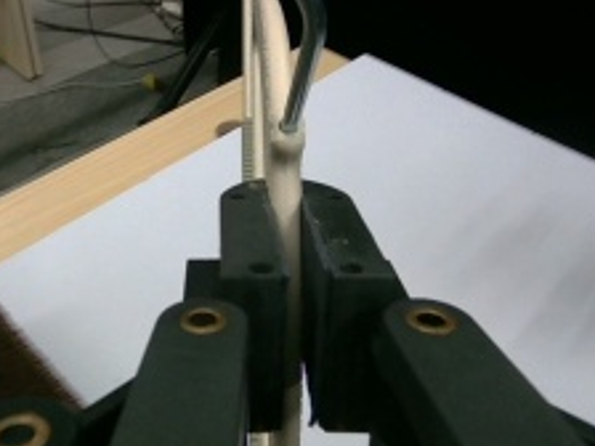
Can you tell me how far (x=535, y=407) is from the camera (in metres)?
0.061

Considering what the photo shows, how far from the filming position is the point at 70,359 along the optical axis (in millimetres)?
437

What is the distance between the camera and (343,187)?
61.4 cm

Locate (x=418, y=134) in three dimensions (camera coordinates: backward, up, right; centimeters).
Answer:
(-69.6, 10.6, 14.1)

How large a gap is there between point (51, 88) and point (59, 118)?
170 millimetres

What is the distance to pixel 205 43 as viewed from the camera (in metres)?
1.603

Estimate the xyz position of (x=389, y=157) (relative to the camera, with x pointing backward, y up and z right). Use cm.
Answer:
(-65.9, 7.4, 10.1)

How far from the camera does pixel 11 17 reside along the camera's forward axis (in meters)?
1.651

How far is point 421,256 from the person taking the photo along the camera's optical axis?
0.561 meters

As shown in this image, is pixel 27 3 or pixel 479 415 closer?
pixel 479 415

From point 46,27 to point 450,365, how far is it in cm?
231.8

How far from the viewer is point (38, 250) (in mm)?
506

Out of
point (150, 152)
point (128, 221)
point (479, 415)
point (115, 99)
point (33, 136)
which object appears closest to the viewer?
point (479, 415)

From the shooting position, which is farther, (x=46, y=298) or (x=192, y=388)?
(x=46, y=298)

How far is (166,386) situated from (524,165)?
0.678 metres

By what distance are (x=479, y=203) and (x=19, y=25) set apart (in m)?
1.583

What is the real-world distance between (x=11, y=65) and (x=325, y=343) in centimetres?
206.5

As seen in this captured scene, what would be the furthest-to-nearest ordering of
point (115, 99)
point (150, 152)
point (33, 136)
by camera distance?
1. point (115, 99)
2. point (33, 136)
3. point (150, 152)

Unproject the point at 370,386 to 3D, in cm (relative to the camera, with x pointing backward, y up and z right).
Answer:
(-8.3, -2.3, 1.0)

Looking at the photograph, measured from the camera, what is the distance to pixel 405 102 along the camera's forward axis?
0.741 meters

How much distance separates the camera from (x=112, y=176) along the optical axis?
0.615 metres

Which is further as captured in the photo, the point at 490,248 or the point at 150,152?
the point at 150,152
